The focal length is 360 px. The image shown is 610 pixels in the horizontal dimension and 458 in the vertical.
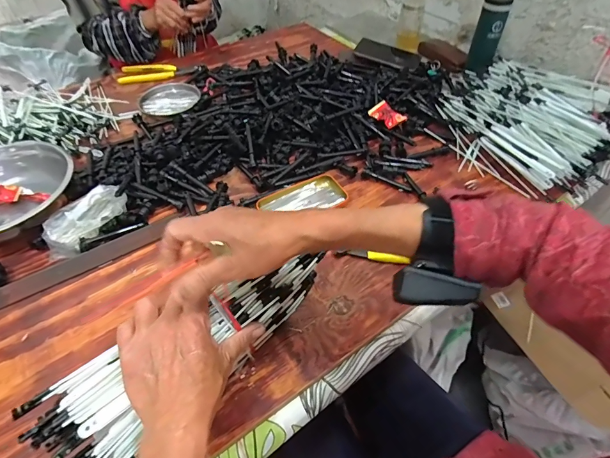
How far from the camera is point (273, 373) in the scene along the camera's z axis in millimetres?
437

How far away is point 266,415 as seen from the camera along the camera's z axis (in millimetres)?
412

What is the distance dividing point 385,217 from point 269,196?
1.117ft

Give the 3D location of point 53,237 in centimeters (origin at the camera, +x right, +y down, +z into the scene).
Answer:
(-37.3, 1.2, 54.2)

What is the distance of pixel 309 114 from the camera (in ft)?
2.387

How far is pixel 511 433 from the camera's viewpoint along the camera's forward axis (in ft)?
3.092

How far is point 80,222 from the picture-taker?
0.568 m

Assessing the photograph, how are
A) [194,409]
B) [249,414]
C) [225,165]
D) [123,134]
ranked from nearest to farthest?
[194,409], [249,414], [225,165], [123,134]

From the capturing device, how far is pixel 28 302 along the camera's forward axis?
20.09 inches

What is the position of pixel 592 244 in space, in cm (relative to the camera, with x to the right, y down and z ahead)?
(21.6, 1.2, 26.2)

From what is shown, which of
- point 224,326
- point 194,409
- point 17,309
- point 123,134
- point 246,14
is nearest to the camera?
point 194,409

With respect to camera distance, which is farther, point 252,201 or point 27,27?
point 27,27

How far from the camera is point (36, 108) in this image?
810 mm

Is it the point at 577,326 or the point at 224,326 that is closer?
the point at 577,326

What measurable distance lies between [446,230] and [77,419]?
1.150ft

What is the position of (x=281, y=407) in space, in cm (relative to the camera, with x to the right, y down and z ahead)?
(-2.6, 20.5, 41.8)

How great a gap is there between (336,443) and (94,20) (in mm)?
1343

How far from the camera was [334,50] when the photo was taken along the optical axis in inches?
40.36

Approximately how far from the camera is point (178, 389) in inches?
11.93

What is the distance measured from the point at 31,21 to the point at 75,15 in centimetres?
52.4

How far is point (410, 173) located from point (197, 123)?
44.6 centimetres

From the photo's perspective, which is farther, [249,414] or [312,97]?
[312,97]

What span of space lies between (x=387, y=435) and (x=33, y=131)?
87.5cm
